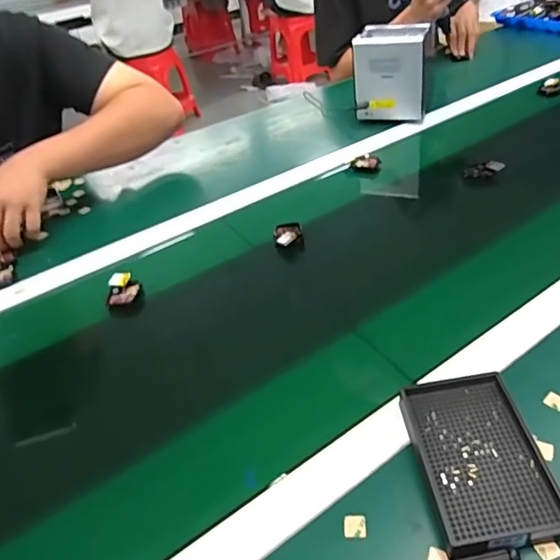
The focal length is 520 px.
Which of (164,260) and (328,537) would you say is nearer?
(328,537)

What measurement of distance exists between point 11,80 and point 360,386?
2.553 feet

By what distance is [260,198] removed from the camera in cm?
81.2

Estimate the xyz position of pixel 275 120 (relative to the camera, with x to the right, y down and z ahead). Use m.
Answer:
(-0.009, -0.331, 1.075)

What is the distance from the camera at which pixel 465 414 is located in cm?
43.5

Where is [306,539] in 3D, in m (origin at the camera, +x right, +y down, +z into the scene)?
(0.020, 0.189, 0.388)

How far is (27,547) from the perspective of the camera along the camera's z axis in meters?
0.43

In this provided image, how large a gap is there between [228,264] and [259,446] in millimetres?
291

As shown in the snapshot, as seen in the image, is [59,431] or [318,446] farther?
[59,431]

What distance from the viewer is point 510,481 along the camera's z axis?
386 mm

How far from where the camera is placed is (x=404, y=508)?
39.8 centimetres

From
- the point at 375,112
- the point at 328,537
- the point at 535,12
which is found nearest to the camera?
the point at 328,537

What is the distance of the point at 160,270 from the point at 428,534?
45.1 cm

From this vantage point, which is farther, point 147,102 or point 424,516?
point 147,102

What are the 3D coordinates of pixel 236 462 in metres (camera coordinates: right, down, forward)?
(-0.035, 0.148, 0.434)

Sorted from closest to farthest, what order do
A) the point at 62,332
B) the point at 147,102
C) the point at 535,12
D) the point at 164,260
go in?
the point at 62,332, the point at 164,260, the point at 147,102, the point at 535,12

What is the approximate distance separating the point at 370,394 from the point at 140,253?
0.38 m

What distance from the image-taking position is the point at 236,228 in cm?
74.5

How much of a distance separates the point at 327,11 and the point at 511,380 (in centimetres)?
109.3

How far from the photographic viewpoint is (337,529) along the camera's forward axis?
392mm

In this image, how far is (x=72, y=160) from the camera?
79.9 cm

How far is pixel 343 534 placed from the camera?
38.8 centimetres

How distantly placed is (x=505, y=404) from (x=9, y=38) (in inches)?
35.37
